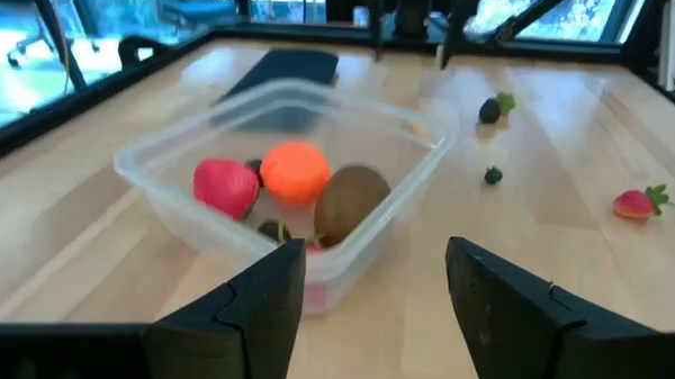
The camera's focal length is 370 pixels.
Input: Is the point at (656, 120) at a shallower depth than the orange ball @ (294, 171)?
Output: no
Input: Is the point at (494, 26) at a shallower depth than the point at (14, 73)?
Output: yes
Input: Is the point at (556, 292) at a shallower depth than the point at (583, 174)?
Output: yes
